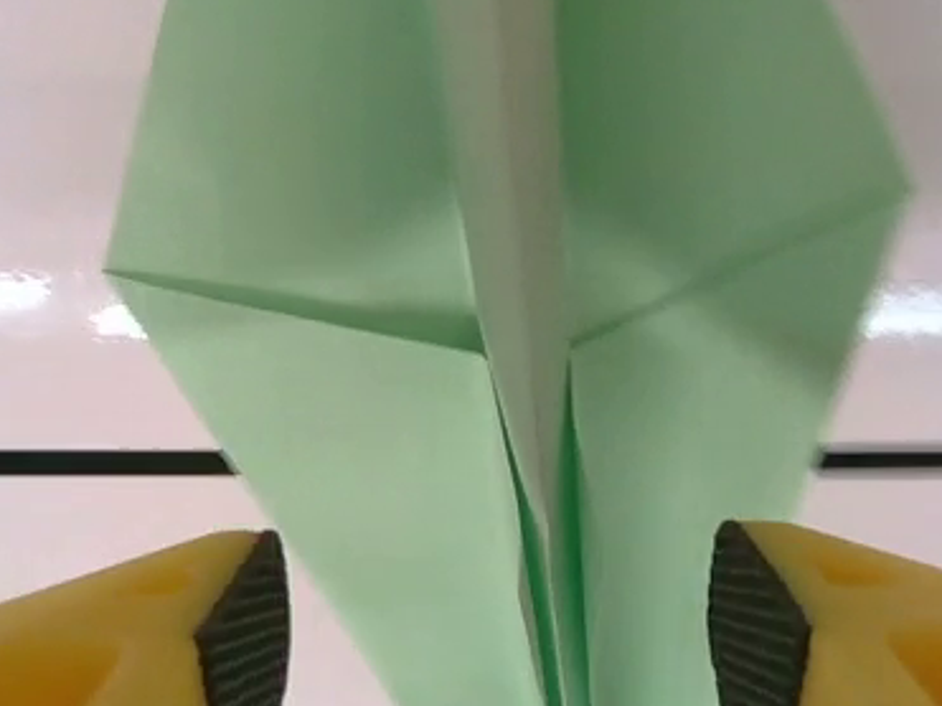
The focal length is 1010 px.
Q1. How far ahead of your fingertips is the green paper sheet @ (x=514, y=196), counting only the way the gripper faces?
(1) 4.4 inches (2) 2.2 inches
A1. (2) 2.2 inches

